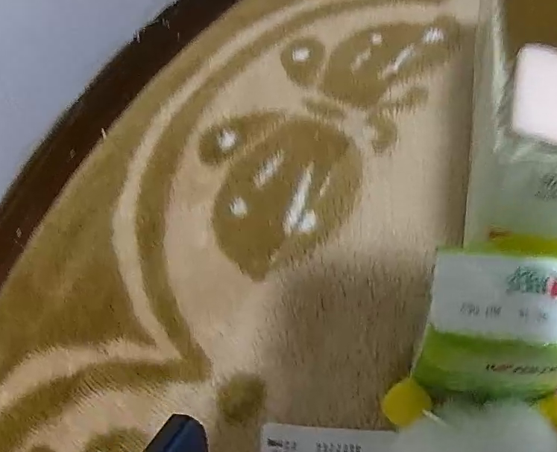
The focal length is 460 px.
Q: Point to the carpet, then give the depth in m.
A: (108, 322), 0.229 m
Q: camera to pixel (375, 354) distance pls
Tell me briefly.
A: About 0.174 m from the camera.
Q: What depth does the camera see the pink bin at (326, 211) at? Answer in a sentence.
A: I can't spot any pink bin.
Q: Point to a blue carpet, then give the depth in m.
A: I can't tell, because I don't see any blue carpet.
